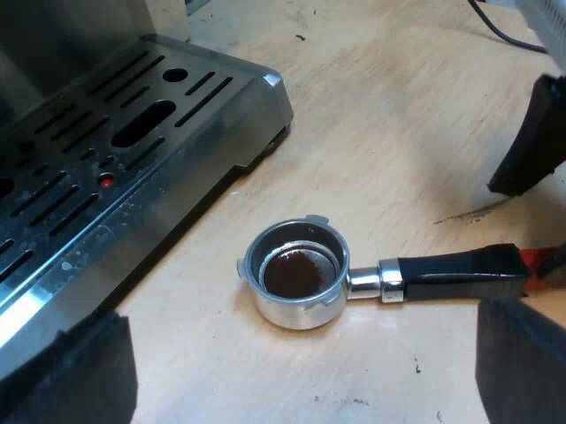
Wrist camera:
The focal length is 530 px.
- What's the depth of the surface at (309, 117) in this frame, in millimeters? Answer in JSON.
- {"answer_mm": 456}
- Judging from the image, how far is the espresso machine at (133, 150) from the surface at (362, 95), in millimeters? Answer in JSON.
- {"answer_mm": 221}
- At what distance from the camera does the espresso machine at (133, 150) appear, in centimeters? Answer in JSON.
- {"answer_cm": 34.3}
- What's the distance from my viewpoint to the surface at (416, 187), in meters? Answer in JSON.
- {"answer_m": 0.394}
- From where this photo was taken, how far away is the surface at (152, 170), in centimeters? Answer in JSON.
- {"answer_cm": 33.1}
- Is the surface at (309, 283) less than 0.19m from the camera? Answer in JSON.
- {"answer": false}
